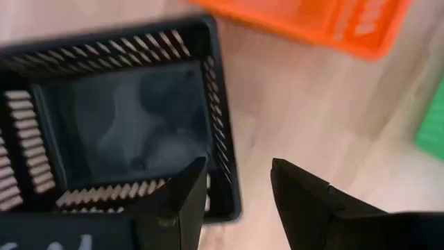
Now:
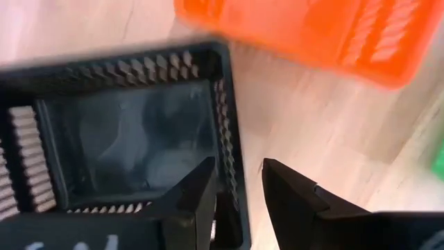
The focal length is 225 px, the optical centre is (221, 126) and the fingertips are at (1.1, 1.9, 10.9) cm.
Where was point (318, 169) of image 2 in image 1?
[307, 148]
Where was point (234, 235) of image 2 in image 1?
[225, 204]
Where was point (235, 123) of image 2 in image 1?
[225, 103]
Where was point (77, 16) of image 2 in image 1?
out of view
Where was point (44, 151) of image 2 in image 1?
[41, 133]
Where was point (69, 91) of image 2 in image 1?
[63, 72]
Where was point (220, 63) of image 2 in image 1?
[210, 40]
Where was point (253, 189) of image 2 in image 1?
[245, 167]
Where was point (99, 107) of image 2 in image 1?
[95, 86]
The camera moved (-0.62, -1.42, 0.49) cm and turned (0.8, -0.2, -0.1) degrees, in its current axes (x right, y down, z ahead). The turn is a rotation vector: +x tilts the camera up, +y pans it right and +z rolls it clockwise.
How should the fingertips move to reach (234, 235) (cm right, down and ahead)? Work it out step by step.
In image 1: (225, 204)
Lens distortion: small
Corrected for the turn = (225, 204) rotated by (-0.8, 0.2, 0.1) degrees = (226, 208)
Parallax in y = 208 − 235 = -27 px
Pixels from centre = 208 − 126 = 82 px
Depth = (focal length × move down − pixels from centre × move ahead) ÷ parallax = (225 × (-1.42) − 82 × 0.49) ÷ (-27) = (-319.5 − 40.18) ÷ (-27) = -359.68 ÷ (-27) = 13.3 cm
Right of the camera = (x − centre x) × depth ÷ focal length = (234 − 221) × 13.3 ÷ 225 = 0.8 cm
Down from the camera = (y − centre y) × depth ÷ focal length = (235 − 126) × 13.3 ÷ 225 = 6.4 cm
From the fingertips = (right, down, depth) − fingertips = (0.8, 6.4, 13.3) − (1.1, 1.9, 10.9) = (-0.3, 4.5, 2.4) cm
If I closed now, would that point be between the fingertips? no
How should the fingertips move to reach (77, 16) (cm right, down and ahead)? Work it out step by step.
In image 1: out of view, so can't triangulate
Depth by eye ≈ 15.1 cm
Right of the camera ≈ -9.8 cm
Down from the camera ≈ -7.5 cm
From the fingertips = (right, down, depth) − fingertips = (-9.8, -7.5, 15.1) − (1.1, 1.9, 10.9) = (-10.9, -9.4, 4.2) cm
If I closed now, would that point be between the fingertips? no
